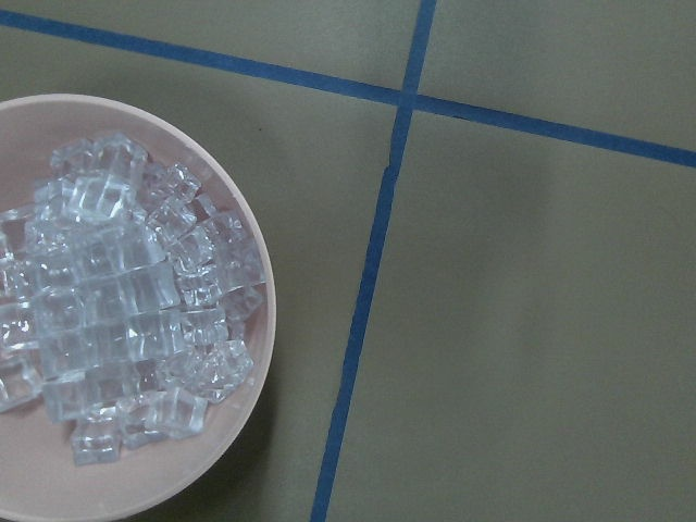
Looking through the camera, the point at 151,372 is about 27 cm away.
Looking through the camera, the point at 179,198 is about 28 cm away.
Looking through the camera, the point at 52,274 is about 27 cm away.
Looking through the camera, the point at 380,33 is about 33 cm away.
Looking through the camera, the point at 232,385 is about 28 cm away.
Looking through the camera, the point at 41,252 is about 27 cm away.
